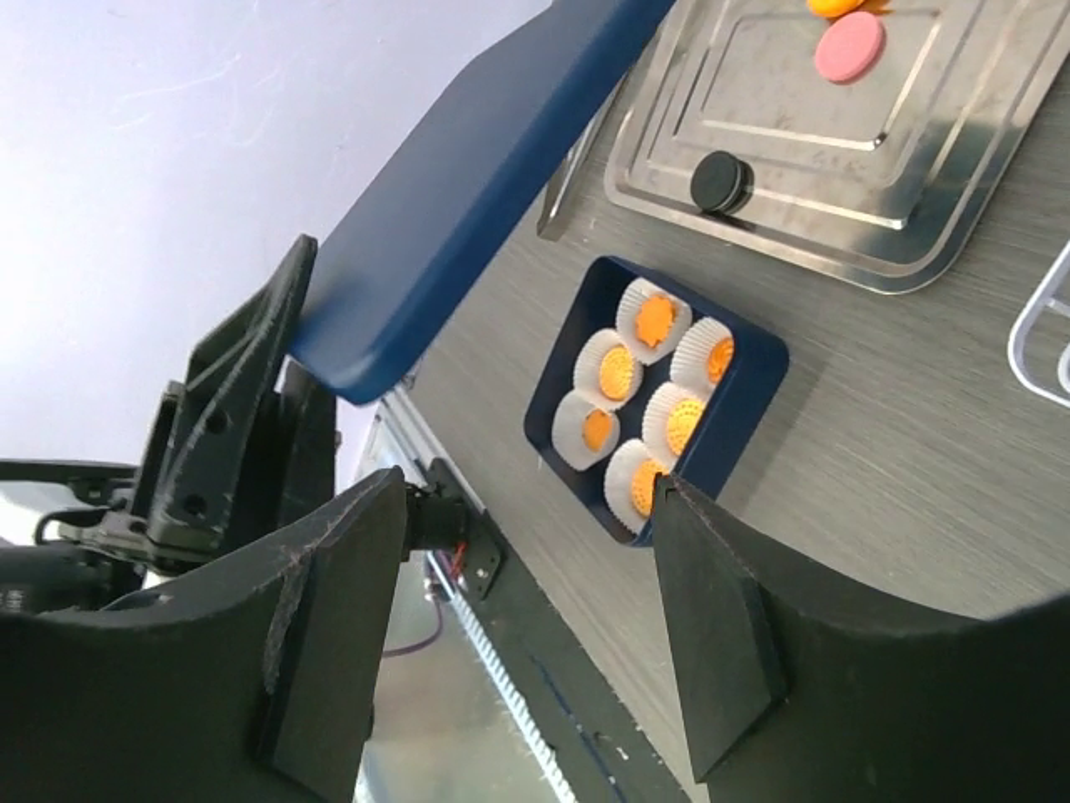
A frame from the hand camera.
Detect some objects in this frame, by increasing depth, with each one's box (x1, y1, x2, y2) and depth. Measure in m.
- silver metal tray: [605, 0, 1070, 293], 0.422 m
- pink round disc: [814, 12, 884, 84], 0.440 m
- dark blue box: [523, 258, 789, 545], 0.443 m
- orange round disc: [707, 338, 734, 383], 0.490 m
- orange round disc: [665, 398, 704, 457], 0.510 m
- white paper cup: [670, 318, 732, 400], 0.510 m
- white paper cup: [642, 381, 706, 470], 0.522 m
- white paper cup: [605, 438, 654, 535], 0.552 m
- white paper cup: [615, 279, 692, 365], 0.560 m
- orange round disc: [599, 346, 635, 402], 0.577 m
- white paper cup: [573, 330, 644, 412], 0.600 m
- white paper cup: [552, 391, 620, 472], 0.614 m

